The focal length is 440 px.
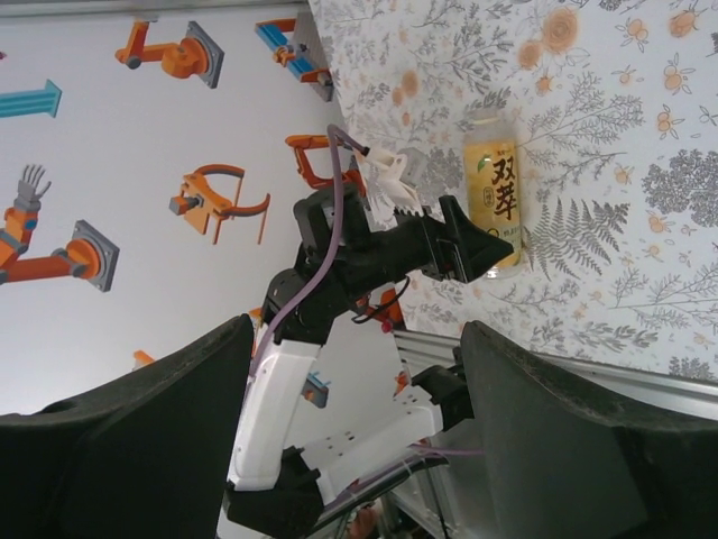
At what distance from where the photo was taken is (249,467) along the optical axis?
0.469 m

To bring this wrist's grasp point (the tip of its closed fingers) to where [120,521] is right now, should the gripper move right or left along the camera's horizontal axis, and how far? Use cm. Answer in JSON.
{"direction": "left", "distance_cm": 3.7}

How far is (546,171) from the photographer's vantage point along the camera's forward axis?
0.519 meters

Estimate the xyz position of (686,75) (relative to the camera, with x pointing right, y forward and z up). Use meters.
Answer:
(0.277, 0.373, 0.164)

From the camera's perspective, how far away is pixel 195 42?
0.823m

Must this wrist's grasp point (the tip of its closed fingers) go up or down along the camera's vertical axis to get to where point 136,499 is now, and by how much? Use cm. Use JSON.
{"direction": "down", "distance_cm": 1.9}

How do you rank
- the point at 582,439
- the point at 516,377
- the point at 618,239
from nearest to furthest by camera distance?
1. the point at 582,439
2. the point at 516,377
3. the point at 618,239

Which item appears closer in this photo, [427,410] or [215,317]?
[427,410]

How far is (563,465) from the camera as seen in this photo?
73 millimetres

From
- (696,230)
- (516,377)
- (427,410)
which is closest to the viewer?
(516,377)

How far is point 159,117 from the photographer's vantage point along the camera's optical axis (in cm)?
79.0

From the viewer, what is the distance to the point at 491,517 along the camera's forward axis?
87.0 cm

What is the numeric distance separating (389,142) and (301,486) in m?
0.554

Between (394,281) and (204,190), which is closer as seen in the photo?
(394,281)

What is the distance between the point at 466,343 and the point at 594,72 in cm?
41.8

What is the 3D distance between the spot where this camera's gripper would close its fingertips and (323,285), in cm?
30.8

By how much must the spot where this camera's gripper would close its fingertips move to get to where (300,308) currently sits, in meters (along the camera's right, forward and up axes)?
(-0.060, 0.298, -0.022)

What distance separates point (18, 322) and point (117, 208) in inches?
9.16

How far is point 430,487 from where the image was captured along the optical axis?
3.531 feet

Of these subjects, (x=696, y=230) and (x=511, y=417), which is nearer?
(x=511, y=417)

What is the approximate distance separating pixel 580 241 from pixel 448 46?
1.018 feet

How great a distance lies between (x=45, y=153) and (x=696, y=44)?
0.862 meters

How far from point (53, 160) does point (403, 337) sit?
72.0cm

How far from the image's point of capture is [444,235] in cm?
49.3

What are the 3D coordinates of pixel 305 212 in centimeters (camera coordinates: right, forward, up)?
(-5.7, 45.5, 5.7)

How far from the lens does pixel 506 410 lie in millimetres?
100

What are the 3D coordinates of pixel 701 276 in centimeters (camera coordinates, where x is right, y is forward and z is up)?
(32.0, 41.0, -0.8)
